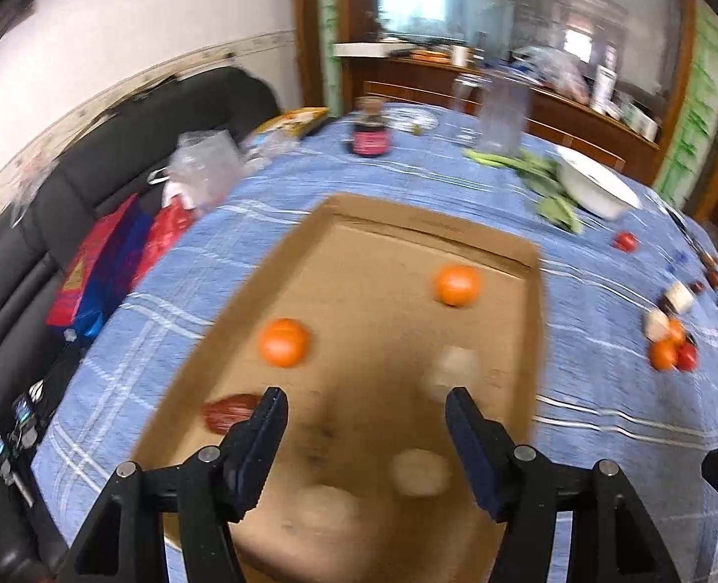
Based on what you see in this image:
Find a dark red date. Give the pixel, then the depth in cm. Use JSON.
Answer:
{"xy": [230, 409], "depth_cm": 16.2}

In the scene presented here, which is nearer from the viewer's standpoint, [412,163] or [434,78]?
[412,163]

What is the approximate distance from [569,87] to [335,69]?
1.053 m

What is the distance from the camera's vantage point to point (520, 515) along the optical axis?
4.6 centimetres

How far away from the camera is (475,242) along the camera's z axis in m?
0.255

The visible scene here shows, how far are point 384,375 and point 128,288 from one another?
653mm

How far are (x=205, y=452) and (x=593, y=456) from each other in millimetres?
235

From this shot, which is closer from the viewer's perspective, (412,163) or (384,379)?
(384,379)

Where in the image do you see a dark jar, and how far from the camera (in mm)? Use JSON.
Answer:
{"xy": [368, 134], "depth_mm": 393}

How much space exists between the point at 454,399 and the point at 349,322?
0.140 metres

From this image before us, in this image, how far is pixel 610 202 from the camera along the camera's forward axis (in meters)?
0.295

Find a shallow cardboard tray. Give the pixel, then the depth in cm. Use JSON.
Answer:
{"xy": [433, 223], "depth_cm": 26.3}

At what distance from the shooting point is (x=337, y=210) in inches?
11.56

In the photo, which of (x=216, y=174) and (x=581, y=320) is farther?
(x=216, y=174)

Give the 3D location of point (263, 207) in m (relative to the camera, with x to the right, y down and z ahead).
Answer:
(-0.110, -0.098, 0.331)

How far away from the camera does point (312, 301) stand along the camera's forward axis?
0.800 feet

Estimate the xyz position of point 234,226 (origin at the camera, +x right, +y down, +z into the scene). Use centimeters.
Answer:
(-13.7, -7.2, 31.1)

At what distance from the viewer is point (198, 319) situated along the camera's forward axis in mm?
237

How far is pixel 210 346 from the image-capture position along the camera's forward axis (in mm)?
187

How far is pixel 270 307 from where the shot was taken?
0.781 feet

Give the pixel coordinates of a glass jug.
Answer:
[503,111]
